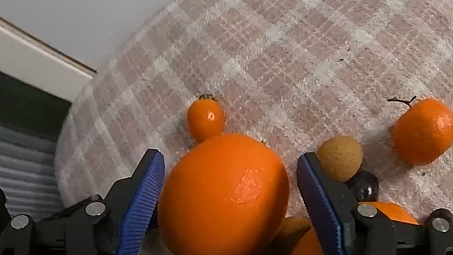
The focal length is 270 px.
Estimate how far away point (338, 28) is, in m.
0.176
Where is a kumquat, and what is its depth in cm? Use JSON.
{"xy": [206, 117], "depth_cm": 17.0}
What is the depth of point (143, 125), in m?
0.207
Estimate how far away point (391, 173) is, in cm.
13.8
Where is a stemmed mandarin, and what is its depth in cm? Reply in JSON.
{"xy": [423, 130], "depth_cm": 11.3}
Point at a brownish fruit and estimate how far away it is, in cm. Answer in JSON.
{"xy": [339, 161], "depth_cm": 13.6}
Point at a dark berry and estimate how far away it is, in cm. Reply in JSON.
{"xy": [364, 185], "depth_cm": 12.8}
